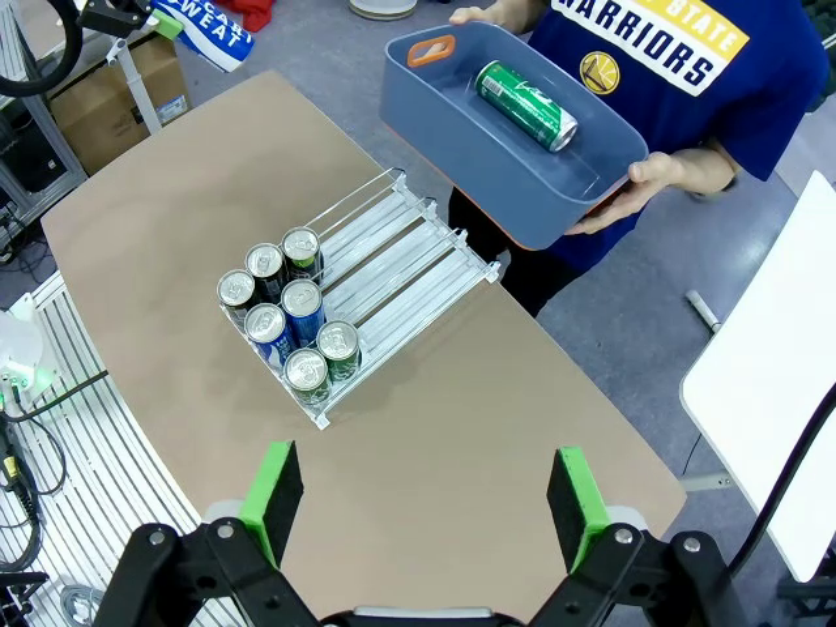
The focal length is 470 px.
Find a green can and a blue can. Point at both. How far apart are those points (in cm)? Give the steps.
Green can: at (500, 85), depth: about 51.4 cm
Blue can: at (301, 294), depth: about 57.4 cm
Difference across the image: about 35.4 cm
Depth difference = 57.4 - 51.4 = 6.0 cm
Distance = sqrt(difference across the image^2 + depth difference^2) = sqrt(35.4^2 + 6.0^2) = 35.9 cm
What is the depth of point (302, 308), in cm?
56.6
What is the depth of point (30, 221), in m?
1.482
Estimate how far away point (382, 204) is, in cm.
79.1
